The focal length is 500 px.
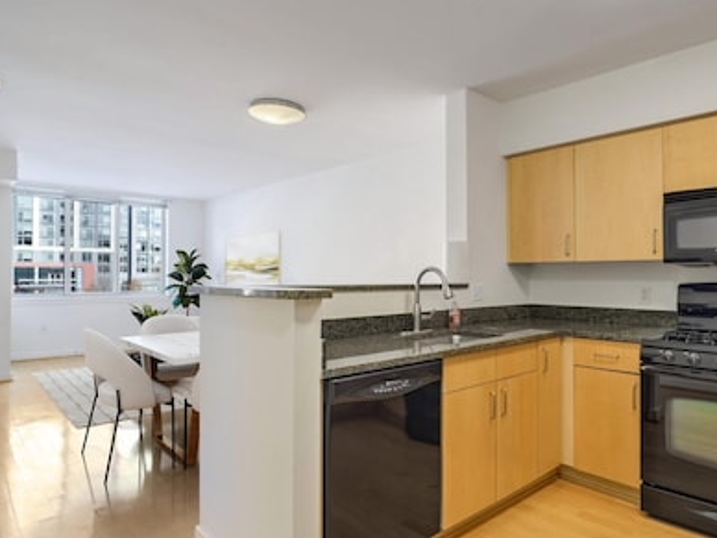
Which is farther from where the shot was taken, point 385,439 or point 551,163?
point 551,163

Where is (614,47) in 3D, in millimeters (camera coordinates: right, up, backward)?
(1416, 1222, -2558)

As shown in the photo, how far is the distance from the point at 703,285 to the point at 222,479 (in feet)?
8.96

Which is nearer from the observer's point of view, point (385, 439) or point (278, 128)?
point (385, 439)

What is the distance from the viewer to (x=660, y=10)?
2169 millimetres

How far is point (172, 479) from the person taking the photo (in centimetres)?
322

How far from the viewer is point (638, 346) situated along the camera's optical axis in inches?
96.5

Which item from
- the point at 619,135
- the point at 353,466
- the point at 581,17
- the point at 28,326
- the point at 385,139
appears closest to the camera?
the point at 353,466

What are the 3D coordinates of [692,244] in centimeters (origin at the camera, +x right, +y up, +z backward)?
(181, 13, -247)

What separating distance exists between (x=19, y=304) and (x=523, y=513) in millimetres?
7577

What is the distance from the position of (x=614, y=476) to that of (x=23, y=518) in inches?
121

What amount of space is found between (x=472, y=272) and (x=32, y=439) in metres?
3.48

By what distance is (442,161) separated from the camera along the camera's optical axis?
4.61m

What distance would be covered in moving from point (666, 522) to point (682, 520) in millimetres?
89

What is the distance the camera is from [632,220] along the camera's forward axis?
2.75m

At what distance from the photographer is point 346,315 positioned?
2.66 m

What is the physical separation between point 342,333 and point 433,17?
5.43ft

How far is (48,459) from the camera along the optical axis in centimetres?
360

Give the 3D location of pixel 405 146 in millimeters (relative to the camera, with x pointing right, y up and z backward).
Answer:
(509, 1235, -4988)

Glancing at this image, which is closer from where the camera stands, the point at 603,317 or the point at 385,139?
the point at 603,317

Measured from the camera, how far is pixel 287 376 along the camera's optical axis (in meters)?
1.76

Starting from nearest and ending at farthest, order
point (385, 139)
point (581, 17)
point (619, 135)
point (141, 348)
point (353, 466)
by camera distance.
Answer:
point (353, 466) → point (581, 17) → point (619, 135) → point (141, 348) → point (385, 139)

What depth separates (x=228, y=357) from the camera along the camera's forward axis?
216 cm
